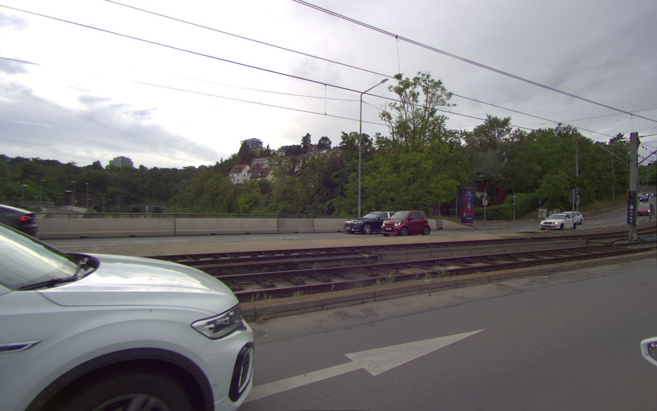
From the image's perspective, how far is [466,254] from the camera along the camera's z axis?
10.8m

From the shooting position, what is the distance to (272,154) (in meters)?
65.0

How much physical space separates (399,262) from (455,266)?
1.58 metres

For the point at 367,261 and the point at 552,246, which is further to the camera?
the point at 552,246

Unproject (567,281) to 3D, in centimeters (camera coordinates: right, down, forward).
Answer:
(493, 147, 702)

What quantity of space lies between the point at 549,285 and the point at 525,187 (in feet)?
243

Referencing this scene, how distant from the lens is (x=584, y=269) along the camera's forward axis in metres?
8.51

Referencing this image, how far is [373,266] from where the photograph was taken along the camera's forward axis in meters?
8.58

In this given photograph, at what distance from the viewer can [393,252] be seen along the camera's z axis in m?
10.2

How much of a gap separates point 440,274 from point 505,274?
136 centimetres

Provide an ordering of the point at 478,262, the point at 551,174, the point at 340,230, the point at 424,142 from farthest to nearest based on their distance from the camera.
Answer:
1. the point at 551,174
2. the point at 424,142
3. the point at 340,230
4. the point at 478,262

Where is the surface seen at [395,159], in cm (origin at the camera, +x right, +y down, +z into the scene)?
(667, -486, 3497)

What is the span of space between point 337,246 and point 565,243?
11.1 meters

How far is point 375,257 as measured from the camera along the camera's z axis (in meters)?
9.97

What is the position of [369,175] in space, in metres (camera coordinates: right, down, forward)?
(4.59, -3.68, 39.92)

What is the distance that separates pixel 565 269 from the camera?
8.49 m

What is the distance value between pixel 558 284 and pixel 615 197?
297ft

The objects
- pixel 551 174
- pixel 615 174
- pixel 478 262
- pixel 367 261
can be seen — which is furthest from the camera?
pixel 615 174

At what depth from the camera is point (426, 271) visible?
7715 millimetres

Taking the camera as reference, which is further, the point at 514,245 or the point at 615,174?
the point at 615,174

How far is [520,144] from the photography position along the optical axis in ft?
194

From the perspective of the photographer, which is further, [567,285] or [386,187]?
[386,187]

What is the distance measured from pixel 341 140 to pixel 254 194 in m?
32.4
